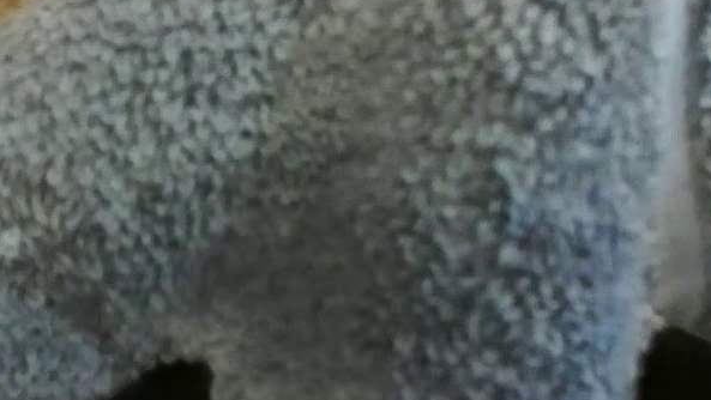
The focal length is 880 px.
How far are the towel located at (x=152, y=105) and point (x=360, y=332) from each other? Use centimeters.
~4.4 centimeters

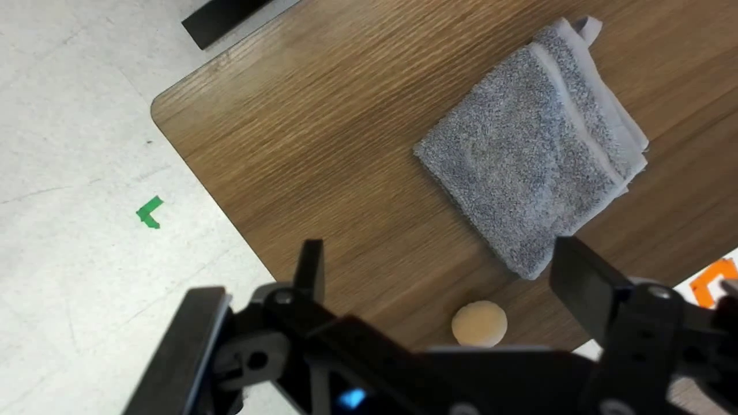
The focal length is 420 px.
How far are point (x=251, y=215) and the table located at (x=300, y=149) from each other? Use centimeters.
~7.6 centimeters

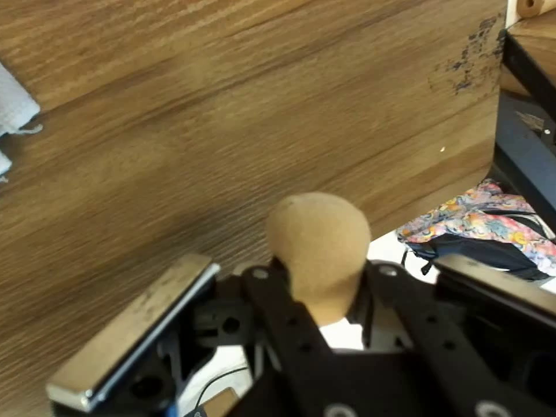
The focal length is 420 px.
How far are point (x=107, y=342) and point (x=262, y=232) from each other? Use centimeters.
~14.8 centimeters

